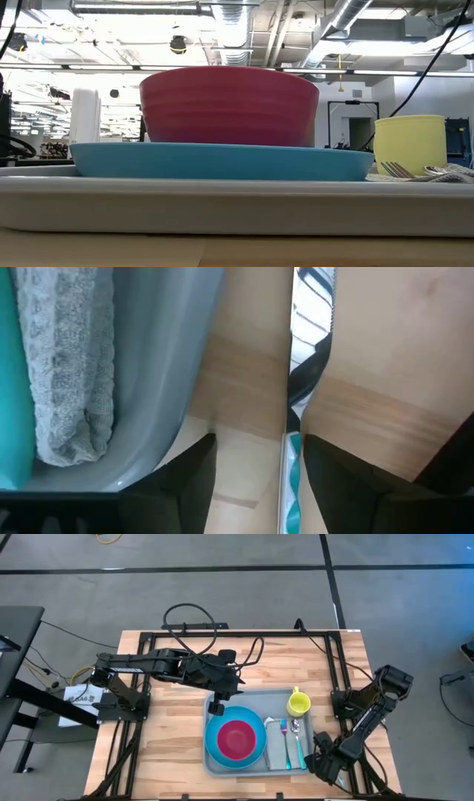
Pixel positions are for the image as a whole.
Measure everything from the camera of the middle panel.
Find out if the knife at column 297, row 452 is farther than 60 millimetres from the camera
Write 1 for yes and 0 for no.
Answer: 1
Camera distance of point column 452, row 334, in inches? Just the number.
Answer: 3.7
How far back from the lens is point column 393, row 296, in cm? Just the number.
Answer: 8.3
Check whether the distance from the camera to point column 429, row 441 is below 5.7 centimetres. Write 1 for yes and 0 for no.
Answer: 0
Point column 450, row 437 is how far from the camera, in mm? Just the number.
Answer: 116
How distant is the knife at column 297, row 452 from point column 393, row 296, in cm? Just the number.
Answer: 6.7
